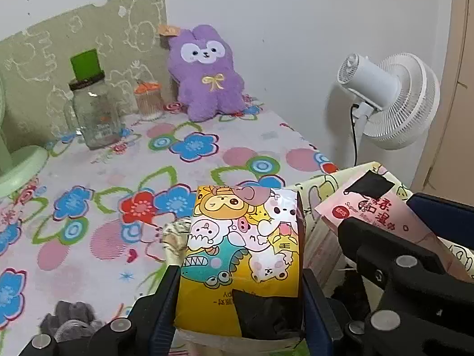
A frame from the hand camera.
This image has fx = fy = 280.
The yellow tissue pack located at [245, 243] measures 0.046 metres across.
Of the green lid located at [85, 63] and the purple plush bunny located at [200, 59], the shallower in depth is the green lid.
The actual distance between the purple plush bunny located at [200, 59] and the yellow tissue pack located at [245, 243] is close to 0.483 metres.
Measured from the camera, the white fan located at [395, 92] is 0.593 metres away.
